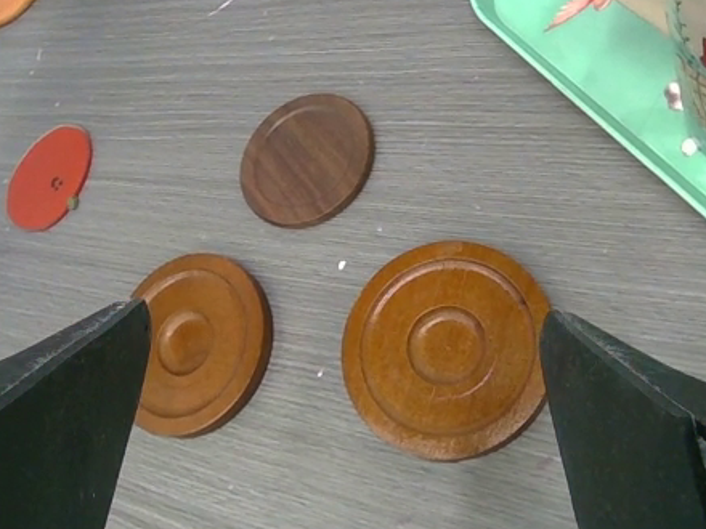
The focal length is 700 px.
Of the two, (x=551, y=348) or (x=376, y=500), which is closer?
(x=551, y=348)

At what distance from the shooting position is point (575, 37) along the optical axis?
37.7 cm

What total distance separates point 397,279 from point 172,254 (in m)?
0.163

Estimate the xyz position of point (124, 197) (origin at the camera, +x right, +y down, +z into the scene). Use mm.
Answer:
(-160, -47, 483)

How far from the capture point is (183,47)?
1.673 feet

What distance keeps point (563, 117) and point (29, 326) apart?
14.73 inches

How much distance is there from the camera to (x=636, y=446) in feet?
0.332

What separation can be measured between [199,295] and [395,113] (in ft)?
0.525

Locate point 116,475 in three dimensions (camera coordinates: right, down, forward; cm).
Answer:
(-4.6, 4.1, 13.4)

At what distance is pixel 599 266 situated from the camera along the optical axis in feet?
1.099

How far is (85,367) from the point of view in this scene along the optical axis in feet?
0.385

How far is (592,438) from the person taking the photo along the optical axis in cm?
11.8

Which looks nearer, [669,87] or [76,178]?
[669,87]

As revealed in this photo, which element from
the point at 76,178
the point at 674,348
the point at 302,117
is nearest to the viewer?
the point at 674,348

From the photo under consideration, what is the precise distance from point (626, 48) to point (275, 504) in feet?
0.991

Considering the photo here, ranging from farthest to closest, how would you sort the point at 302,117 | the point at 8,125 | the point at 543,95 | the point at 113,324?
the point at 8,125 > the point at 302,117 > the point at 543,95 > the point at 113,324

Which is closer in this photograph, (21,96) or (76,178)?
(76,178)

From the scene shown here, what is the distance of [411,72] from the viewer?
418 millimetres

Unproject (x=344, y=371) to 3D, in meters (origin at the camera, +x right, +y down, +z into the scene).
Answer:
(-0.005, 0.055, 0.360)

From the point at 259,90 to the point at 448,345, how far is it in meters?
0.225

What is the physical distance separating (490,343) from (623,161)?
0.115 m

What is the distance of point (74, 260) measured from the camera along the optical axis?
1.584ft

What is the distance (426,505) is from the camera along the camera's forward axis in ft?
1.089
